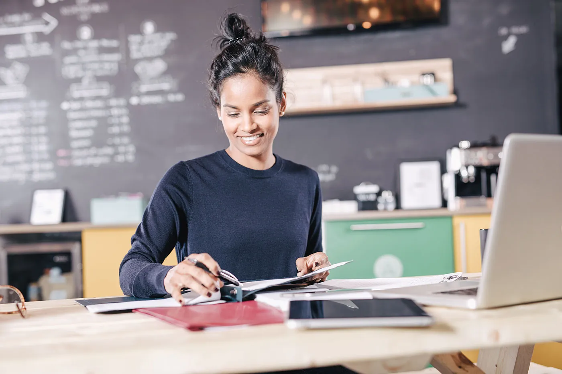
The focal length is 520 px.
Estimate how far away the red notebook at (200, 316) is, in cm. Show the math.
Edge pixels: (134, 310), (284, 319)
Physical size ≈ 21.9 cm
Size in the image = √((284 − 134)² + (319 − 310)²) = 150 px
Depth = focal length × physical size ÷ size in the image = 520 × 21.9 ÷ 150 = 75.9 cm
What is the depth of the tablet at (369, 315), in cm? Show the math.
Edge pixels: (287, 318), (431, 316)
Physical size ≈ 17.6 cm
Size in the image = √((431 − 287)² + (318 − 316)²) = 144 px
Depth = focal length × physical size ÷ size in the image = 520 × 17.6 ÷ 144 = 63.6 cm
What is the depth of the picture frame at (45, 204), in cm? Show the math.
Edge pixels: (47, 189), (47, 224)
Physical size ≈ 24.4 cm
Size in the image = 224 − 189 = 35 px
Depth = focal length × physical size ÷ size in the image = 520 × 24.4 ÷ 35 = 362.5 cm
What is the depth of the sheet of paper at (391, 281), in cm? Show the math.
Edge pixels: (323, 287), (460, 279)
Physical size ≈ 28.0 cm
Size in the image = √((460 − 323)² + (287 − 279)²) = 137 px
Depth = focal length × physical size ÷ size in the image = 520 × 28.0 ÷ 137 = 106.3 cm
